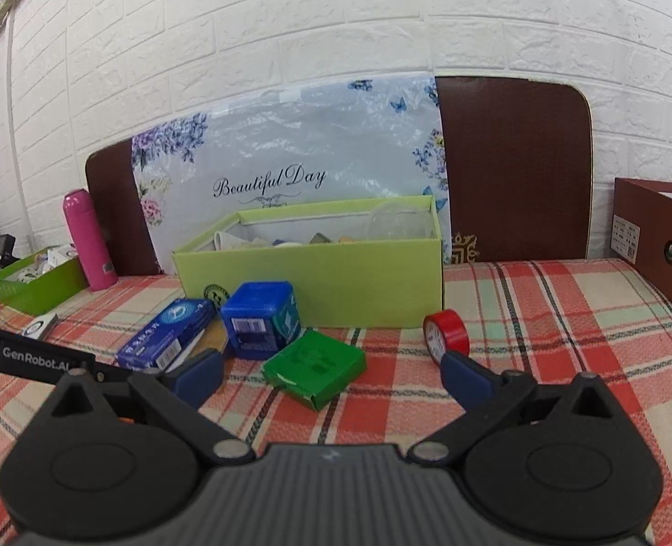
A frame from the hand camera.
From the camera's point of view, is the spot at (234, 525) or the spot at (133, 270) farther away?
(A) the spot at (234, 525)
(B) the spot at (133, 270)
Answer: B
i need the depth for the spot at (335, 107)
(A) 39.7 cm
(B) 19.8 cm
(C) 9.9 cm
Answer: A
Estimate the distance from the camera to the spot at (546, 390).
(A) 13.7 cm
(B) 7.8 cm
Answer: B
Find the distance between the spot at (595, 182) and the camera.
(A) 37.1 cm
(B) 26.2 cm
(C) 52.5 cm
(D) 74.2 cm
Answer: A
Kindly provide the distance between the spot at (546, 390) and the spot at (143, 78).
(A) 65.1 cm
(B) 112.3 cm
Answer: A
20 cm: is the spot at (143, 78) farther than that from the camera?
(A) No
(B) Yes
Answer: B
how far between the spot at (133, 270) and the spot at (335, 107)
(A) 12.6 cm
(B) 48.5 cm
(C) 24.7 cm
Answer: B
